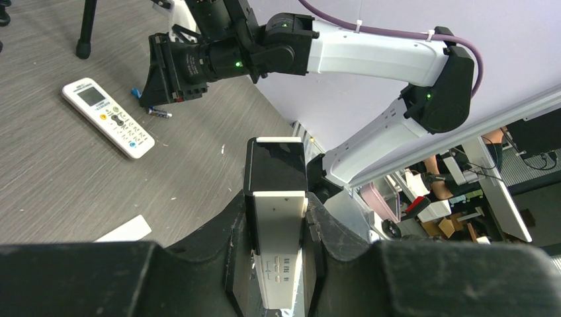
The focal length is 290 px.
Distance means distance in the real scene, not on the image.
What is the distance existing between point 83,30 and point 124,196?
250 mm

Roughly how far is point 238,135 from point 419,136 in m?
0.37

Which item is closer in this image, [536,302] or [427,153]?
[536,302]

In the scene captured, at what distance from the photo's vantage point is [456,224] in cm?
453.4

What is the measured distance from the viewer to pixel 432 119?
42.1cm

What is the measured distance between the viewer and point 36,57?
387 millimetres

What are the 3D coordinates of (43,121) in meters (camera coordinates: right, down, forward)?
(-0.301, -0.047, 0.359)

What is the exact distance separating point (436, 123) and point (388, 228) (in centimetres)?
63.0

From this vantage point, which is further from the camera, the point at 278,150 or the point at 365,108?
the point at 365,108

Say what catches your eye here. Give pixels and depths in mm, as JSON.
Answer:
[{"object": "white remote", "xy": [109, 117], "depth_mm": 405}]

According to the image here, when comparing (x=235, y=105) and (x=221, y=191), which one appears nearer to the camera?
(x=221, y=191)

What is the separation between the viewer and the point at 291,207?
110mm

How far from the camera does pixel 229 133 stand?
2.061 ft

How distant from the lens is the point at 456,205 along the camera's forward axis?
446.8 centimetres

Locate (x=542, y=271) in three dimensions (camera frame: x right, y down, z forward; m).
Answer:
(0.030, 0.013, 0.032)

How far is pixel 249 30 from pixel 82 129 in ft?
0.88

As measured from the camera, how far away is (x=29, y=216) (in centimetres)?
30.9

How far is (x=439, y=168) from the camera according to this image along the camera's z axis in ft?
5.12
